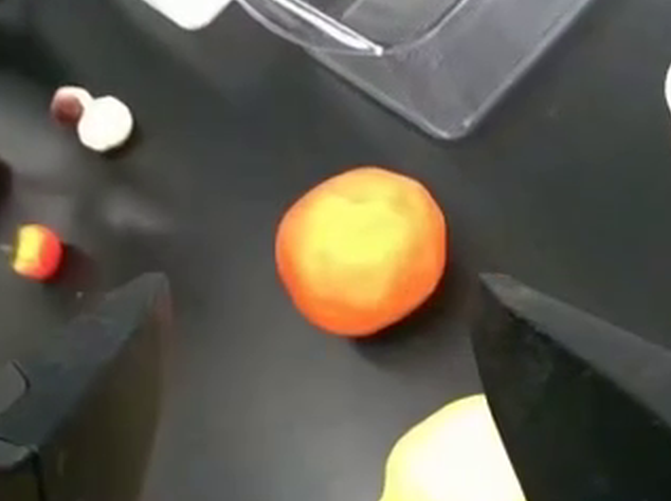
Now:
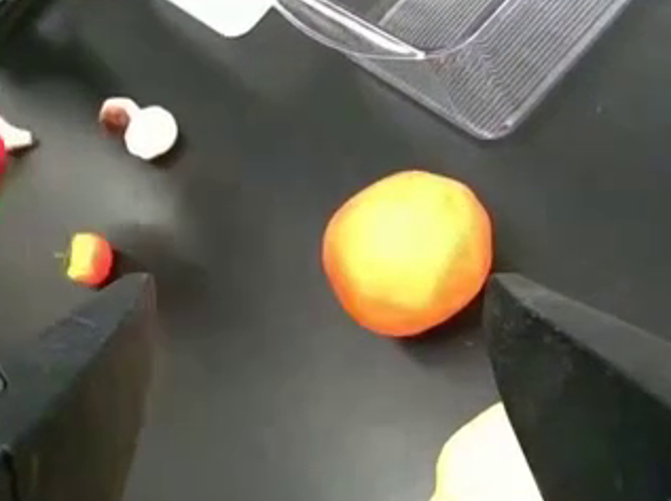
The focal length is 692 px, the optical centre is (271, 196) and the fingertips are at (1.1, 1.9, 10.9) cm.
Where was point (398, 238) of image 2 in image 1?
[354, 236]
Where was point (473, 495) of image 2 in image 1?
[421, 497]
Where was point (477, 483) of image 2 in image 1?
[426, 484]
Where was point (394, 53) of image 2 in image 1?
[353, 49]
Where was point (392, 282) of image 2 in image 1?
[346, 280]
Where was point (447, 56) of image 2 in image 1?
[407, 53]
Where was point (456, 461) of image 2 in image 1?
[405, 464]
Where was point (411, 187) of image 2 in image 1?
[368, 184]
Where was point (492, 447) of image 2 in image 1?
[442, 448]
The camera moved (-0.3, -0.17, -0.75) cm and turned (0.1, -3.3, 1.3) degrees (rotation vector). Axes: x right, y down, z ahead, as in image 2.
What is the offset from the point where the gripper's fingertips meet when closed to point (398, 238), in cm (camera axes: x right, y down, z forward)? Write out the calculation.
Match in image 1: (354, 236)
Lens distortion: small
Without the rotation = (354, 236) rotated by (-0.1, 3.3, -1.3) degrees = (396, 235)
Shift in y = 235 - 238 = -3 px, too small to triangulate
Depth by eye ≈ 29.2 cm
Right of the camera = (x - centre x) · depth / focal length = (398 - 271) · 29.2 / 692 = 5.4 cm
Down from the camera = (y - centre y) · depth / focal length = (238 - 196) · 29.2 / 692 = 1.8 cm
From the fingertips = (right, down, depth) - fingertips = (5.4, 1.8, 29.2) - (1.1, 1.9, 10.9) = (4.3, -0.1, 18.3) cm
Would closing now pinch that exact spot? no
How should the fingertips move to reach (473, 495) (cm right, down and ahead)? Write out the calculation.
Match in image 1: (421, 497)
Lens distortion: small
Without the rotation = (421, 497) rotated by (-0.1, 3.3, -1.3) degrees = (470, 499)
Shift in y = 499 - 495 = 4 px, too small to triangulate
Depth by eye ≈ 25.7 cm
Right of the camera = (x - centre x) · depth / focal length = (473 - 271) · 25.7 / 692 = 7.5 cm
Down from the camera = (y - centre y) · depth / focal length = (495 - 196) · 25.7 / 692 = 11.1 cm
From the fingertips = (right, down, depth) - fingertips = (7.5, 11.1, 25.7) - (1.1, 1.9, 10.9) = (6.4, 9.2, 14.8) cm
Would closing now pinch that exact spot? no
